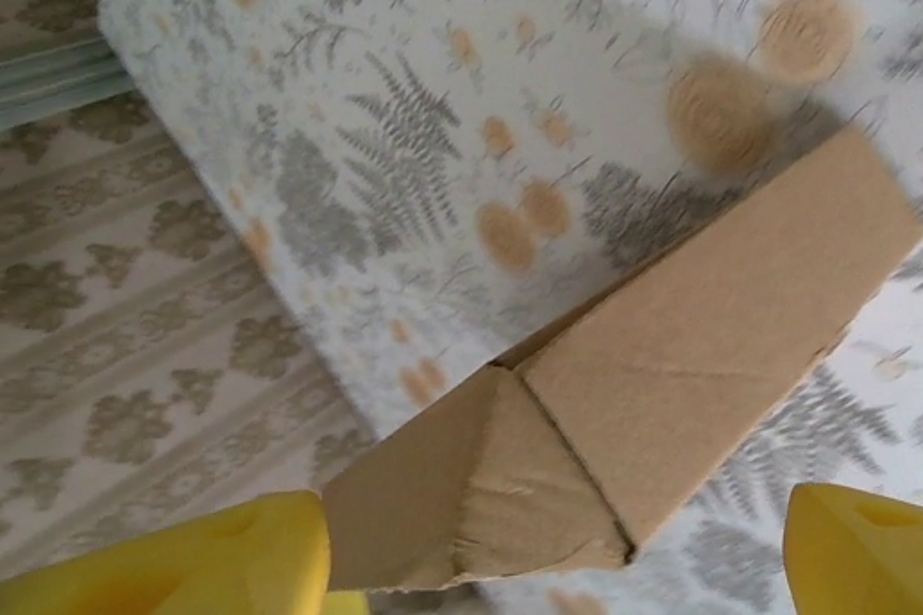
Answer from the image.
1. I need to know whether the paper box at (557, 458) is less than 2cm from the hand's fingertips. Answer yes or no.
No
